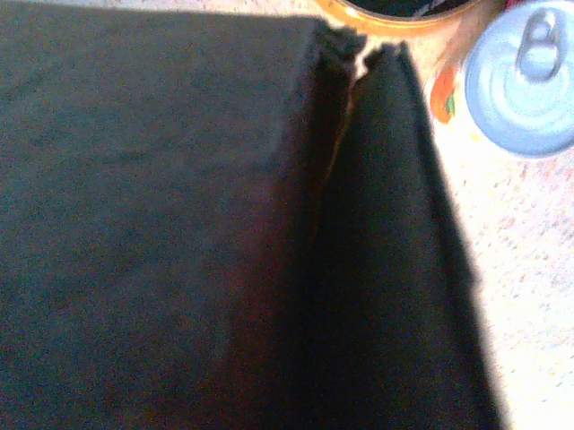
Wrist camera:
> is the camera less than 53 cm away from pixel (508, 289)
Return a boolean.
true
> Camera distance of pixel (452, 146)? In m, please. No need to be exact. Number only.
0.23
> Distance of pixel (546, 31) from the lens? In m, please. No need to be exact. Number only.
0.17
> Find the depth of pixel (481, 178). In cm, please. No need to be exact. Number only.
24
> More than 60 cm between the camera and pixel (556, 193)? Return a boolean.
false
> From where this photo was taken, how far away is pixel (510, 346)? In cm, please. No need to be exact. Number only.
26
